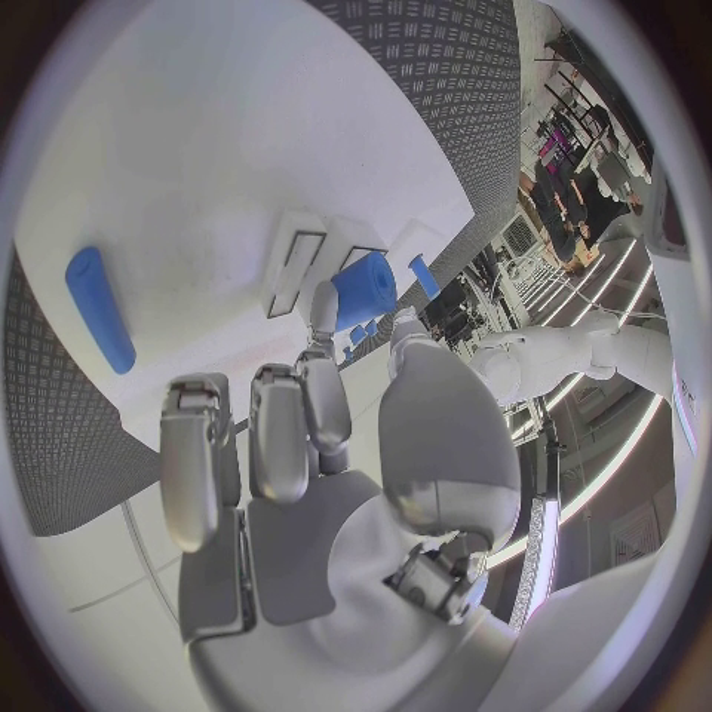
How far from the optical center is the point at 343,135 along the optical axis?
67mm

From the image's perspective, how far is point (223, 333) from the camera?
11.8 centimetres

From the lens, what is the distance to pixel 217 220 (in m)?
0.064

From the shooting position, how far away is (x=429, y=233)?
7.59 inches

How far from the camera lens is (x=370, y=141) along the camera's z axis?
75 millimetres

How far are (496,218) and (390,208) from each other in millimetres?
386

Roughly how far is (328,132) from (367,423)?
4.850ft

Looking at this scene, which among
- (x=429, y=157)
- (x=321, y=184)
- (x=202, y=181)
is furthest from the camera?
(x=429, y=157)

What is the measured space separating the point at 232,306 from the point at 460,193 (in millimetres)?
224

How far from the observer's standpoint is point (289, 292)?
0.121 metres

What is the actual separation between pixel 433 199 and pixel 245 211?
152mm

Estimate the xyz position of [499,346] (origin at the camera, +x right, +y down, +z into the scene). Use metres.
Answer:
(0.278, -0.013, 0.309)

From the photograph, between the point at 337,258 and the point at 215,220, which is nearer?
the point at 215,220

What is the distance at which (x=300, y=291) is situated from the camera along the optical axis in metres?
0.126

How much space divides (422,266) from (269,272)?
0.585ft

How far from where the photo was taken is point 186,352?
0.345 feet

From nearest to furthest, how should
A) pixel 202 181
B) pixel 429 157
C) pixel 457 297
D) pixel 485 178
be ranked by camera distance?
pixel 202 181
pixel 429 157
pixel 485 178
pixel 457 297

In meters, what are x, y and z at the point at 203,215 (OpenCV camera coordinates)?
(-0.056, -0.043, 0.058)

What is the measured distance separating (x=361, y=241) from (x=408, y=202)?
0.052 metres

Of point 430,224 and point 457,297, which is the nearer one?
point 430,224

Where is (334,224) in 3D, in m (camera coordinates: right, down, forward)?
(-0.008, -0.060, 0.106)

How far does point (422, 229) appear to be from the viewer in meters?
0.176
